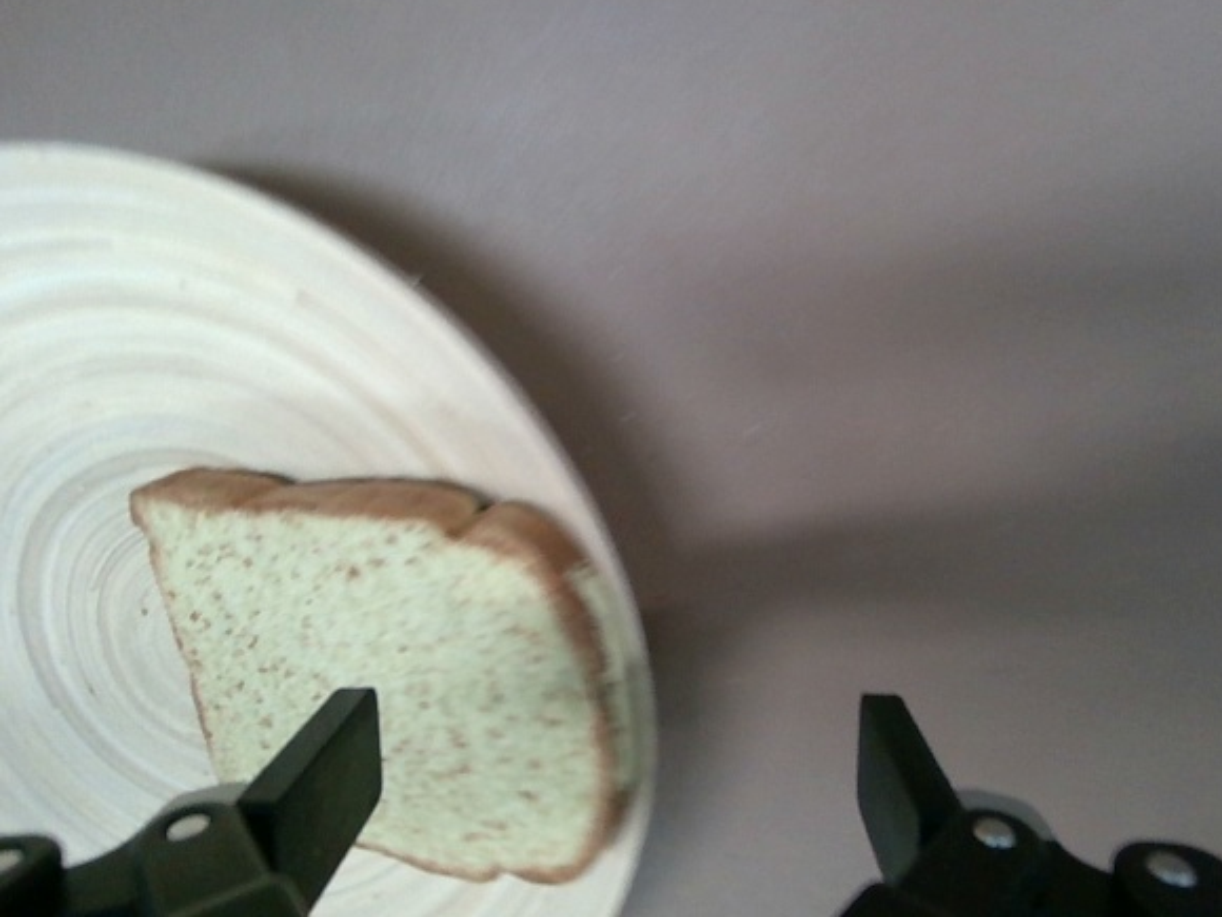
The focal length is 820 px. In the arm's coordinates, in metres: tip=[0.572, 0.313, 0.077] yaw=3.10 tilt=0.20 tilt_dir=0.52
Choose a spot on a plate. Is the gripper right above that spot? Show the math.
Plate: pixel (190, 321)
Going straight down, the gripper lands at: (679, 575)
Error right in the picture ≈ -0.122 m
Error up in the picture ≈ 0.073 m
Picture right, in the arm's axes = (cos(yaw), sin(yaw)) = (cos(3.10), sin(3.10)) = (-0.999, 0.042)
Picture up, in the arm's axes = (-sin(yaw), cos(yaw)) = (-0.042, -0.999)
Move = error right × picture right + error up × picture up = -0.122 × (-0.999, 0.042) + 0.073 × (-0.042, -0.999) = (0.119, -0.078) m
Target = tip + move = (0.572, 0.313) + (0.119, -0.078) = (0.691, 0.235) m
Length of the move = √(0.119² + (-0.078)²) = 0.142 m
Lined up (within 0.02 m)? 0.142 ≥ 0.02, so no
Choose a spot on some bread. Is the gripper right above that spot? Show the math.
Bread: pixel (424, 595)
Going straight down, the gripper lands at: (679, 575)
Error right in the picture ≈ -0.052 m
Error up in the picture ≈ 0.013 m (as if seen from straight overhead; perspective puts the point's pixel below the landing spot)
Picture right, in the arm's axes = (cos(yaw), sin(yaw)) = (cos(3.10), sin(3.10)) = (-0.999, 0.042)
Picture up, in the arm's axes = (-sin(yaw), cos(yaw)) = (-0.042, -0.999)
Move = error right × picture right + error up × picture up = -0.052 × (-0.999, 0.042) + 0.013 × (-0.042, -0.999) = (0.051, -0.015) m
Target = tip + move = (0.572, 0.313) + (0.051, -0.015) = (0.623, 0.298) m
Length of the move = √(0.051² + (-0.015)²) = 0.053 m
Lined up (within 0.02 m)? 0.053 ≥ 0.02, so no
